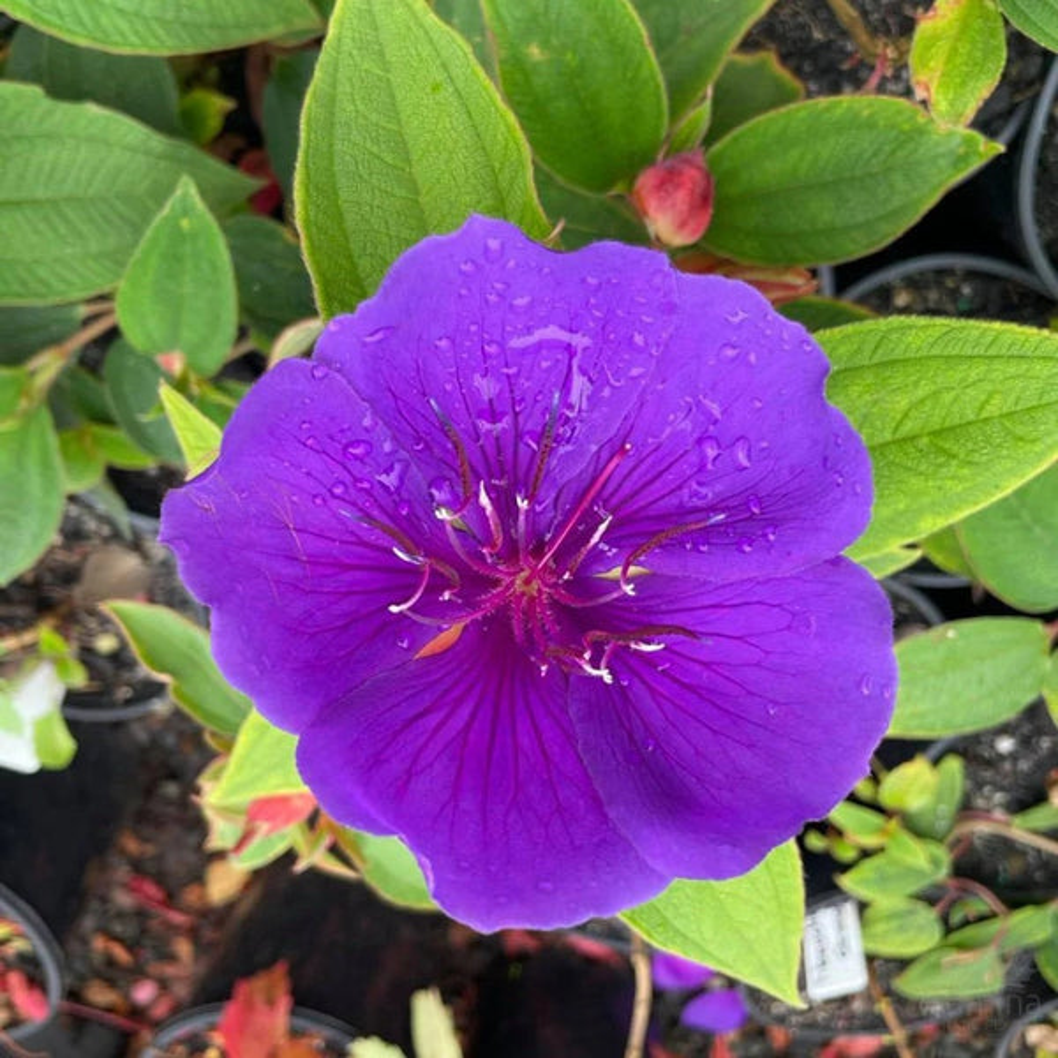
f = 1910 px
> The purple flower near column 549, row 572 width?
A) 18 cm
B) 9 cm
B) 9 cm
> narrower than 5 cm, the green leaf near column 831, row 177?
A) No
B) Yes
B) Yes
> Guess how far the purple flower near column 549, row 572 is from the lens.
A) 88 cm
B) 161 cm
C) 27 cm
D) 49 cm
C) 27 cm
